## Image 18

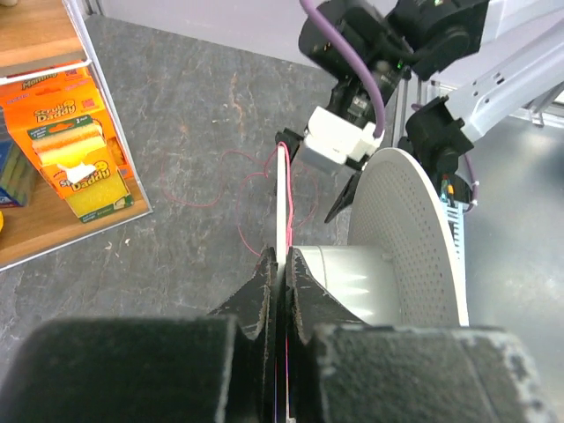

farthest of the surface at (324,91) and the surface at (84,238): The surface at (324,91)
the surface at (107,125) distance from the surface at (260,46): 0.443 m
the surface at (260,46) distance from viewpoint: 0.756 m
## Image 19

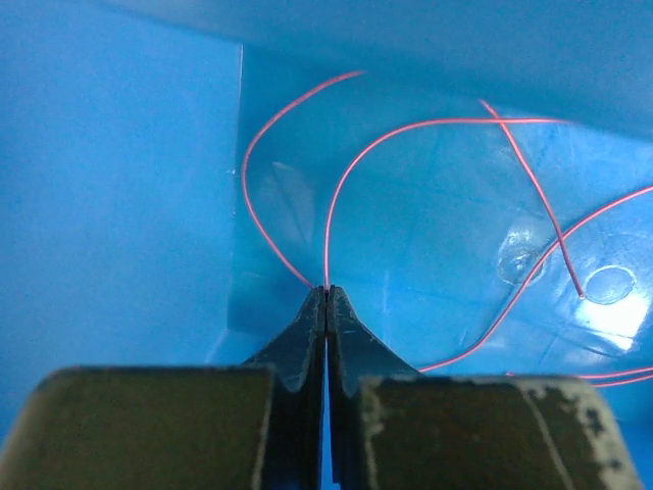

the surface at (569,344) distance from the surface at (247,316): 0.135 m
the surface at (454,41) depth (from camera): 0.118 m
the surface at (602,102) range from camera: 0.120 m
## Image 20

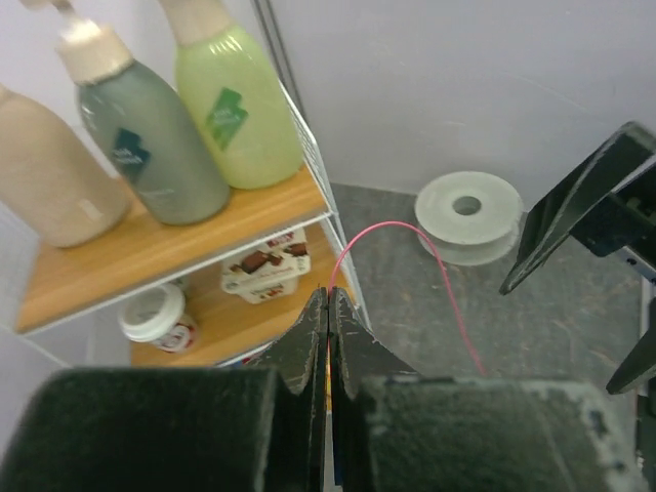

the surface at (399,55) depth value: 0.743 m
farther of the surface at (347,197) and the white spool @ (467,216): The surface at (347,197)
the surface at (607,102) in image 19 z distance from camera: 0.120 m
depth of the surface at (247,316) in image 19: 0.178 m
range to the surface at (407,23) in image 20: 0.692 m
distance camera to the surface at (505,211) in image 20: 0.753 m
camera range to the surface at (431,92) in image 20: 0.772 m
